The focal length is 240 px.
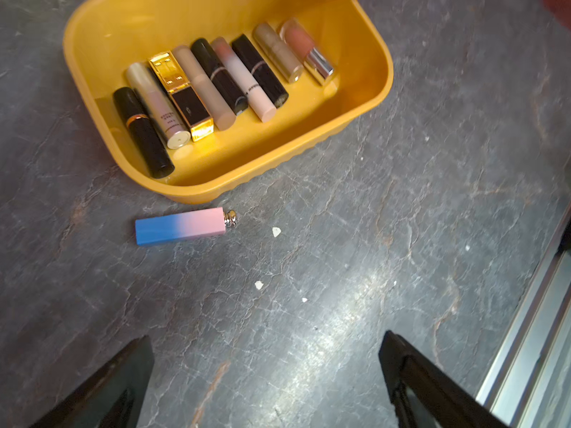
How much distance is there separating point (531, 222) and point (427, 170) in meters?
0.148

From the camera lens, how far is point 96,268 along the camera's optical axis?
184 mm

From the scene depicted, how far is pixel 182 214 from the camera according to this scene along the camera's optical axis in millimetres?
192

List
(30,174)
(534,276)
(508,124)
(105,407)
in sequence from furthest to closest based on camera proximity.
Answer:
(508,124) → (534,276) → (30,174) → (105,407)

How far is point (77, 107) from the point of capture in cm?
20.7

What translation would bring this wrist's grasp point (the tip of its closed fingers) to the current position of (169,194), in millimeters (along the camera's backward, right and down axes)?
(-55, -67, -61)

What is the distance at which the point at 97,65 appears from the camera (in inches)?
7.07

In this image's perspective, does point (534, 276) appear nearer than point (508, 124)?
Yes

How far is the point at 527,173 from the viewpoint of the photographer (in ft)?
1.111

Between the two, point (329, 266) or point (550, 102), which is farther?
point (550, 102)

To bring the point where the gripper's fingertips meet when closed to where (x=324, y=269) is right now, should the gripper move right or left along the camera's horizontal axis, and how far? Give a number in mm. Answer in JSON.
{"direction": "right", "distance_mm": 44}

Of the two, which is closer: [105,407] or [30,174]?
[105,407]

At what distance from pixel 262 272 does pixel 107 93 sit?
0.652ft

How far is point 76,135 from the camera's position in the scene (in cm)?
20.1

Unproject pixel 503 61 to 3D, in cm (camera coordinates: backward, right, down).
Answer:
(-38.2, 32.1, -21.2)

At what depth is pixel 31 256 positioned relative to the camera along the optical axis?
0.570 feet

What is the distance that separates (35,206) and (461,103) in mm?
483

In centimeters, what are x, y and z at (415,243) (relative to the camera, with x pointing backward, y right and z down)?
(-26.9, 13.7, 2.9)

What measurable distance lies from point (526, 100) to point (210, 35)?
444 millimetres

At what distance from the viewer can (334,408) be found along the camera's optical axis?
0.210m

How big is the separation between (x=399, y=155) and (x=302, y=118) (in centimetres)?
12.2

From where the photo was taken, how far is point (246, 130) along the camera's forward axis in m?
0.242

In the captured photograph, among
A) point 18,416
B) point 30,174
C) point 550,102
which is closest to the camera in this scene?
point 18,416

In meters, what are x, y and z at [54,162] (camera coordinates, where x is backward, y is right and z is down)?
(-0.192, -0.201, -0.042)

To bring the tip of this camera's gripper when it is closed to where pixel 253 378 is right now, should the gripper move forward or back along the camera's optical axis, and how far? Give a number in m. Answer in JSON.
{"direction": "forward", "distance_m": 0.102}

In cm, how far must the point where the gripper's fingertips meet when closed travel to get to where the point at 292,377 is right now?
13.7

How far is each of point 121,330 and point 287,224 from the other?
0.528 ft
